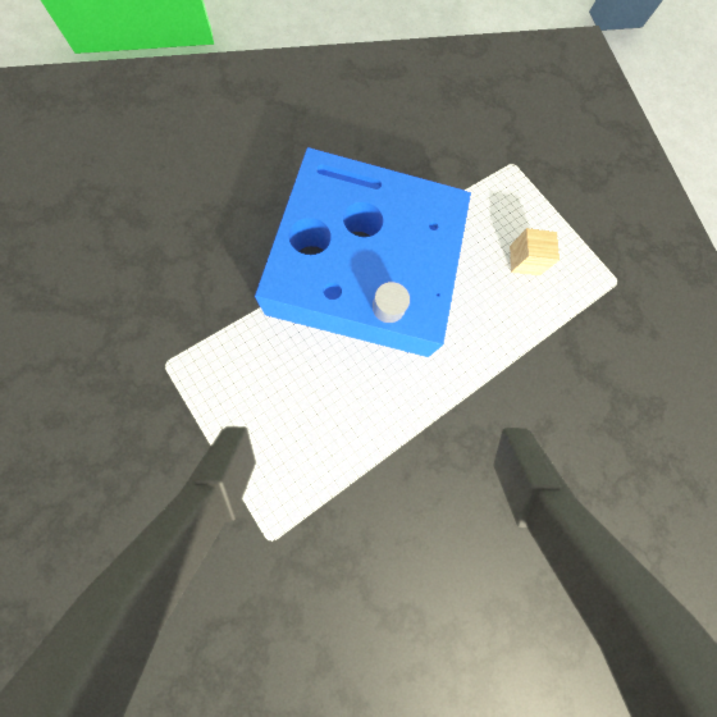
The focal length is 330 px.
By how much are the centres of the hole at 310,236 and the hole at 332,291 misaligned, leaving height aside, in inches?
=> 2.6 inches
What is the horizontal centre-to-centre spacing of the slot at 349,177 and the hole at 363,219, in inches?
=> 2.2 inches
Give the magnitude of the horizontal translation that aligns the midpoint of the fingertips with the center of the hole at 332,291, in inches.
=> 5.8 inches
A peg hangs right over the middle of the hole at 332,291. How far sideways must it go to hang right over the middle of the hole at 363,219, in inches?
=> 3.5 inches
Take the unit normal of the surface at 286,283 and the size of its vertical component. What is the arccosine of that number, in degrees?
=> 0 degrees
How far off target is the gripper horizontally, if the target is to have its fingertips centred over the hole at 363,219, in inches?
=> 9.1 inches
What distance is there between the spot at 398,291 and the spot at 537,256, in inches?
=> 7.3 inches
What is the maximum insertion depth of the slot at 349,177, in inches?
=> 0.3 inches
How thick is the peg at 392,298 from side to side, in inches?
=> 1.3 inches
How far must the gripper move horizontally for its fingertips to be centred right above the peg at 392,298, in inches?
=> 5.4 inches
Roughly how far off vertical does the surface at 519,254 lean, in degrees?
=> 0 degrees
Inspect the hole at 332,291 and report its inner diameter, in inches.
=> 0.7 inches
